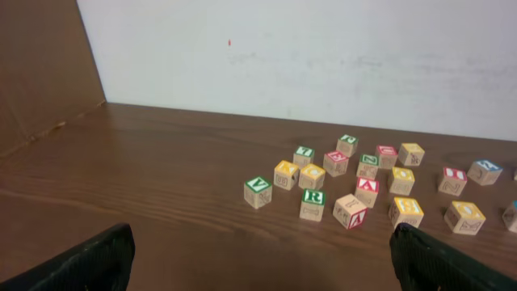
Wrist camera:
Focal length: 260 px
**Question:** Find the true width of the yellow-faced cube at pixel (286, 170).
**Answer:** The yellow-faced cube at pixel (286, 170) measures 0.039 m across.

